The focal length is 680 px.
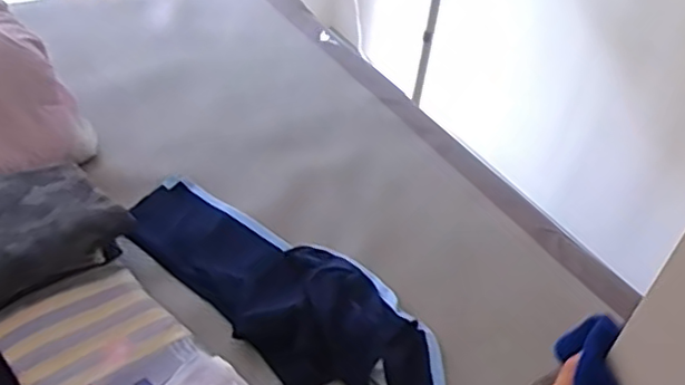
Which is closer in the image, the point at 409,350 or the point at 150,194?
the point at 409,350

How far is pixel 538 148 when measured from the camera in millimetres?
2254

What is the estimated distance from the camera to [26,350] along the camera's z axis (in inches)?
45.73

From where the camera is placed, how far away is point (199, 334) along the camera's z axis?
1275 millimetres

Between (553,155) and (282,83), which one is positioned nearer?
(282,83)

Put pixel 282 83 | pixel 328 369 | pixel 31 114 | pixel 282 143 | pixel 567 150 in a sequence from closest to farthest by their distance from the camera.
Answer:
1. pixel 328 369
2. pixel 31 114
3. pixel 282 143
4. pixel 282 83
5. pixel 567 150

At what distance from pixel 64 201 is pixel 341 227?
563 mm

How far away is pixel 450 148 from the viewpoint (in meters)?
1.945

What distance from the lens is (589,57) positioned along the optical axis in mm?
2197

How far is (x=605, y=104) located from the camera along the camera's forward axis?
7.175ft

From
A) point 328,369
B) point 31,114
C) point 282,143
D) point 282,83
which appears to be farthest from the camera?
point 282,83

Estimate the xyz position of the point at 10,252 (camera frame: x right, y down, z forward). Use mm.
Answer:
(-548, 103, 1199)

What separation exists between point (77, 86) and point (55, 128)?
0.920 ft

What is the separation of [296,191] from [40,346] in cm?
65.5

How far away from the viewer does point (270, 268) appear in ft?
4.429

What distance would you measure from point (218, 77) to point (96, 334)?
98.7 centimetres

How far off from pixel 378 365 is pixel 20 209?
0.691m

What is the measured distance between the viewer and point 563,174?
222.1 centimetres

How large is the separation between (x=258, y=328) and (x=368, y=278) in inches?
9.89

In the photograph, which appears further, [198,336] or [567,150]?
[567,150]

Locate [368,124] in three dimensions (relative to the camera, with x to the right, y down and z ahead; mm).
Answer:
(73, -184, 1861)

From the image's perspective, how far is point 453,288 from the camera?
1380mm

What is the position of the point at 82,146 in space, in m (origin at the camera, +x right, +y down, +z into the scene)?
(-0.548, -0.095, 1.530)
